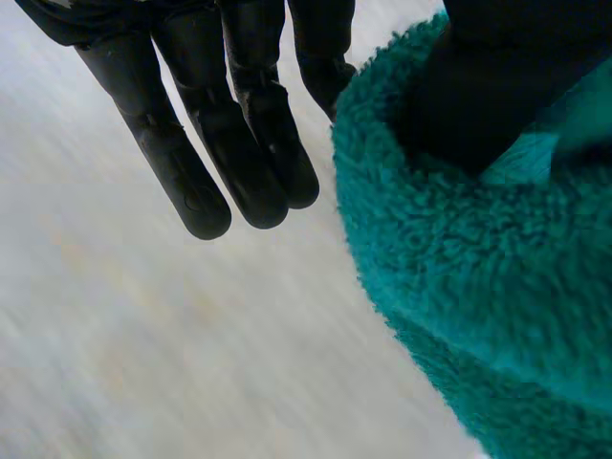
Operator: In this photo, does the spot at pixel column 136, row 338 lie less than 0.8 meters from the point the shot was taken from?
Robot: yes
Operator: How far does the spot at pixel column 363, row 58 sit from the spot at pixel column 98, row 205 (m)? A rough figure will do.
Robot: 0.48
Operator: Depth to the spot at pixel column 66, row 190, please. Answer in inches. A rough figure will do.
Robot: 22
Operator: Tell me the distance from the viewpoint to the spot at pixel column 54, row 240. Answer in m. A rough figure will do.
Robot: 0.53
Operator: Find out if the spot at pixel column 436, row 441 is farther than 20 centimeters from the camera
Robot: yes
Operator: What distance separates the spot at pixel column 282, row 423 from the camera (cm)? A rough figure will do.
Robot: 50
